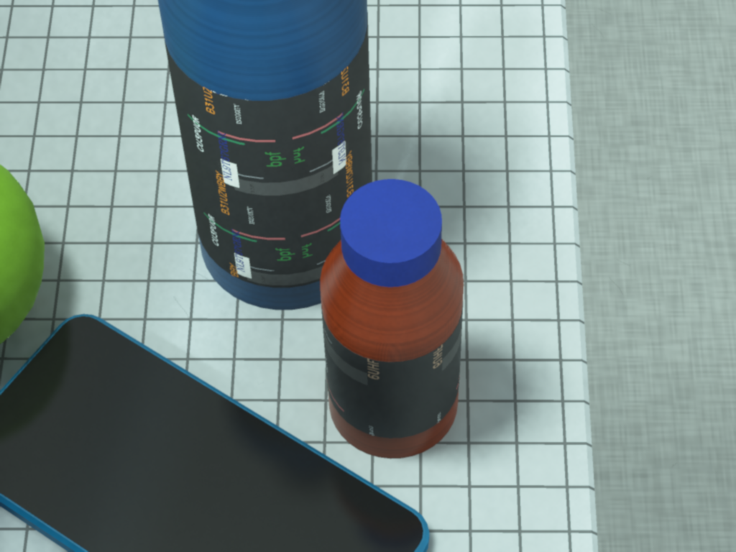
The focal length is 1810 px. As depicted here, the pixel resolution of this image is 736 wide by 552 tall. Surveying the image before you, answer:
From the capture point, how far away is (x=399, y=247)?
525 mm

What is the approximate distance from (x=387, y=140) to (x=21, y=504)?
0.645 ft

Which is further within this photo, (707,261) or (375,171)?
(707,261)

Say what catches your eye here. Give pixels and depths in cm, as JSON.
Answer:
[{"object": "bottle", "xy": [392, 322], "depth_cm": 54.2}]

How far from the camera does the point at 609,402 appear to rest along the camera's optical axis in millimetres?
1679

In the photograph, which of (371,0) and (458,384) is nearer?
(458,384)

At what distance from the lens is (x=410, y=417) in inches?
23.12

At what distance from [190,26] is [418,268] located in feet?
0.32

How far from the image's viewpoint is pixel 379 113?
69.1 centimetres

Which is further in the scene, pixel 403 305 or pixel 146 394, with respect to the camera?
pixel 146 394

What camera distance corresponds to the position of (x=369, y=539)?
1.923 ft

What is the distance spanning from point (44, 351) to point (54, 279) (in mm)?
36

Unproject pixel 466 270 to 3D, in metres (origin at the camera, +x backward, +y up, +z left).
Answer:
(-0.651, 0.002, -0.035)

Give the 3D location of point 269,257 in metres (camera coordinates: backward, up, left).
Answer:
(-0.615, 0.006, 0.034)

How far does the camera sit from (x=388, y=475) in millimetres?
608

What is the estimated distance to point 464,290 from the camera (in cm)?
64.7

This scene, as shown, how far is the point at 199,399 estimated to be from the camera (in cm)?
61.5

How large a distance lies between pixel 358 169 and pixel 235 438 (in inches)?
3.91
